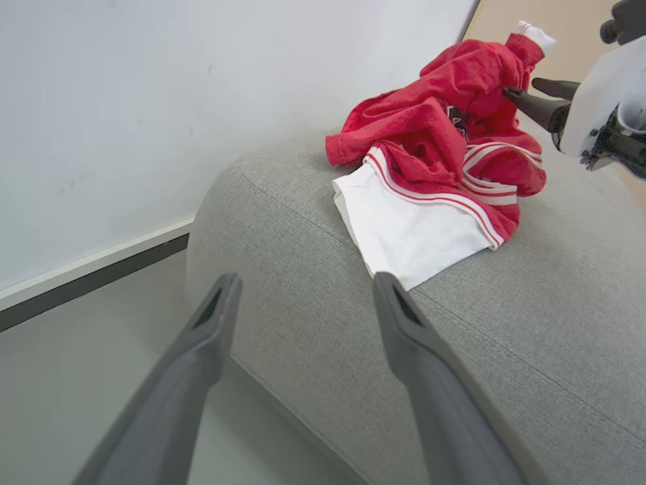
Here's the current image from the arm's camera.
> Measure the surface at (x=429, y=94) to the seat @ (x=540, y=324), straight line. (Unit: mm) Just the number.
259
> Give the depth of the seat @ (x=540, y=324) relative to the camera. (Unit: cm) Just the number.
26.5
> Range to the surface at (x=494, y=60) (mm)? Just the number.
351
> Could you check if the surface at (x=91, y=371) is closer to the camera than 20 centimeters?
No.
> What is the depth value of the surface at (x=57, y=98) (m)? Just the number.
0.365
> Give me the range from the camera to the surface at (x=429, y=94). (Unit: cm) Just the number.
37.6
